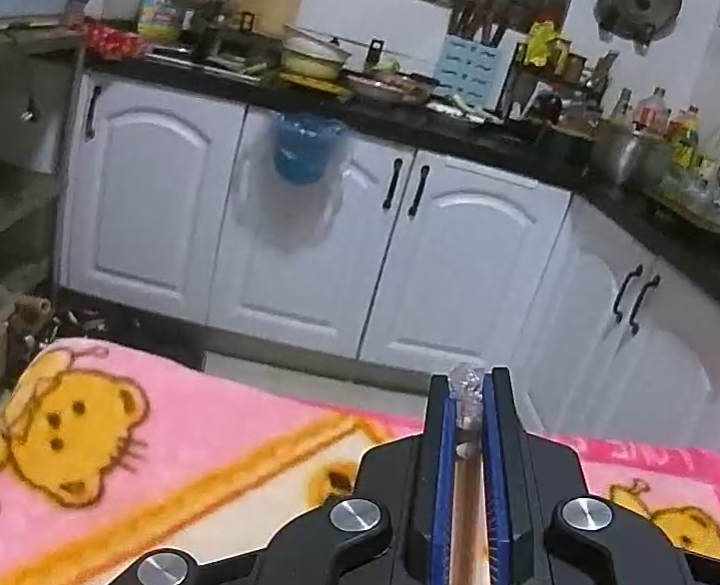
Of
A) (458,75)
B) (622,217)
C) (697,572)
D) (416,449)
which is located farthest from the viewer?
(458,75)

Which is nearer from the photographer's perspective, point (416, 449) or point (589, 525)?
point (589, 525)

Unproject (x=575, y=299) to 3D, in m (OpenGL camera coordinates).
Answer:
(0.497, -0.020, -1.367)

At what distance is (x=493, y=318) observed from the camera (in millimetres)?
1610

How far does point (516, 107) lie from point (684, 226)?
2.868 feet

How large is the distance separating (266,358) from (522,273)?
0.721 m

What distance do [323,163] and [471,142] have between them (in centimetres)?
36.4

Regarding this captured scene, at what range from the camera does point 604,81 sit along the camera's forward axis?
5.953 ft

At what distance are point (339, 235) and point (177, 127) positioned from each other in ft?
1.557

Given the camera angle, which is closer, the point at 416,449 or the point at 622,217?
the point at 416,449

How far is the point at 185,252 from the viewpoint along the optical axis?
59.90 inches

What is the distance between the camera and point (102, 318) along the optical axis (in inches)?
61.74

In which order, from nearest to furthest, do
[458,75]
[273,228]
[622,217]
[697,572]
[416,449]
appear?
[697,572]
[416,449]
[622,217]
[273,228]
[458,75]

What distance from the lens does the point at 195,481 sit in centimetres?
47.4

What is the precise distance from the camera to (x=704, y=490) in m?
0.600

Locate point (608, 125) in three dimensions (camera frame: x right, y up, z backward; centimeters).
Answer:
(64.4, 43.8, -147.6)

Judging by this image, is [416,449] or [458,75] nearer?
[416,449]

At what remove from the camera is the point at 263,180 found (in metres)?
1.440

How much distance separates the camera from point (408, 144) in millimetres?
1413

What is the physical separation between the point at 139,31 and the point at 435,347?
1.311 metres

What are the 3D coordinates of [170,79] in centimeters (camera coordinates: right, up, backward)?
(-45.8, 48.6, -133.8)

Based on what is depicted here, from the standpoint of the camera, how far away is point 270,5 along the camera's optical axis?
173.5cm

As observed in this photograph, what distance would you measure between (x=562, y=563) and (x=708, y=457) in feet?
2.427
